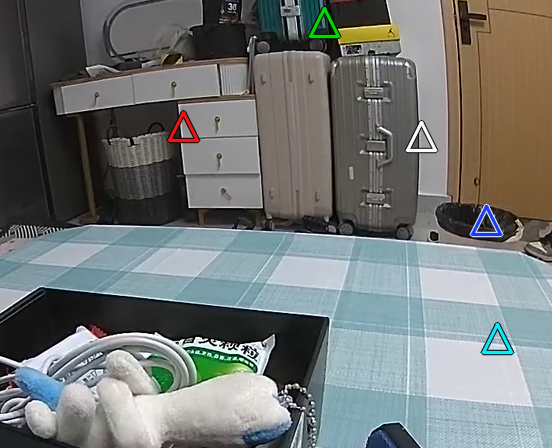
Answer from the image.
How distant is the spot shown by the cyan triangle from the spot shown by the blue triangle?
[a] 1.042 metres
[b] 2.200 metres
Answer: a
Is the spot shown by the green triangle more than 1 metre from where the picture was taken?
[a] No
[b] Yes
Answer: b
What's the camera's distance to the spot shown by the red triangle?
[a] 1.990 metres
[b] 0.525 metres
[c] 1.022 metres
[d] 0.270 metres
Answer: a
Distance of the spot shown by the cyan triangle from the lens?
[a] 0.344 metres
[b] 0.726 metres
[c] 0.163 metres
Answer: a
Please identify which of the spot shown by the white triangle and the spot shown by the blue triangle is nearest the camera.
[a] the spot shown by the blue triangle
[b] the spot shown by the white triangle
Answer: a
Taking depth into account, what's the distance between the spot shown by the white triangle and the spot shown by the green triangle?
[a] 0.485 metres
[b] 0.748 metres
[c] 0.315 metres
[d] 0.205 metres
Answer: b
